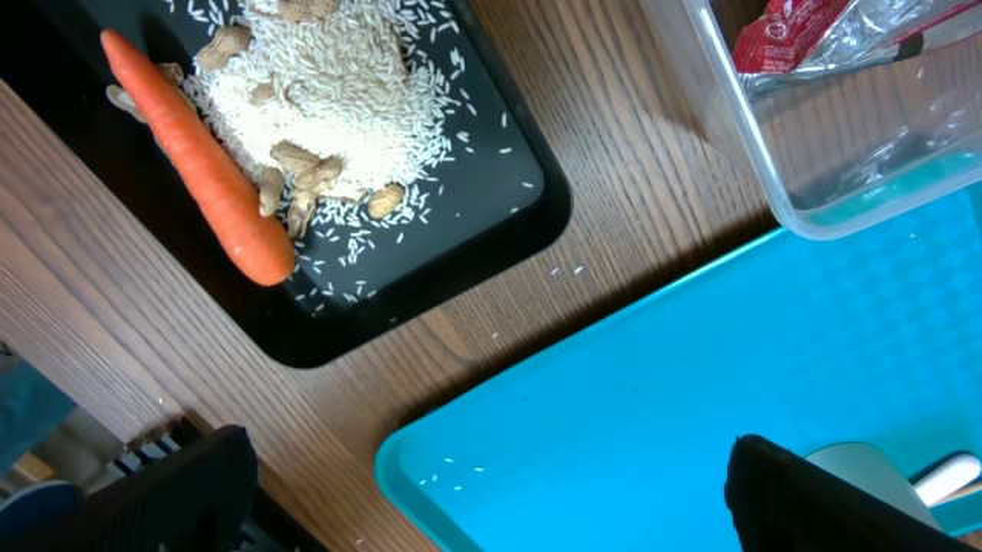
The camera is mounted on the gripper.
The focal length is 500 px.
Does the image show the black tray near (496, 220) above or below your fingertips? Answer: Above.
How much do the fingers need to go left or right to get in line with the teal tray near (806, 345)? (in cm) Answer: Right 20 centimeters.
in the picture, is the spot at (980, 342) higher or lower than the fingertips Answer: Higher.
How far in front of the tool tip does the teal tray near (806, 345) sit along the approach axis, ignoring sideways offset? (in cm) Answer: Roughly 19 centimeters.
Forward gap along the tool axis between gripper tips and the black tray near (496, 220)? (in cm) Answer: Roughly 19 centimeters.
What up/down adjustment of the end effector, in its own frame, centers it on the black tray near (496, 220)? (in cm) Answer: Down 2 centimeters.
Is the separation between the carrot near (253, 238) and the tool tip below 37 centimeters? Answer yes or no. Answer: Yes.
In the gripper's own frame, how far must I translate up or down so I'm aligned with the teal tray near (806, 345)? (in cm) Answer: Down 10 centimeters.
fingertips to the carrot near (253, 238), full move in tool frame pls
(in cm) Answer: Left 12 centimeters; down 2 centimeters; forward 17 centimeters.
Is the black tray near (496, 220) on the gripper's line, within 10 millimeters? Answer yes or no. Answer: No.
